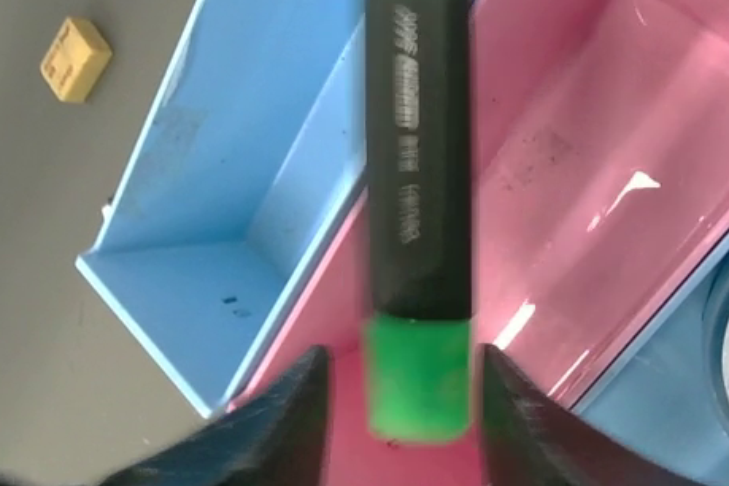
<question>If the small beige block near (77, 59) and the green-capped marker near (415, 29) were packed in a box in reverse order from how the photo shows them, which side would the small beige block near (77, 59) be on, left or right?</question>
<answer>right</answer>
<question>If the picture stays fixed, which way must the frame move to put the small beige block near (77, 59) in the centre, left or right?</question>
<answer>left</answer>
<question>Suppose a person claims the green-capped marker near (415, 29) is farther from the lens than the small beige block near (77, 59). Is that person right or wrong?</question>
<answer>wrong</answer>
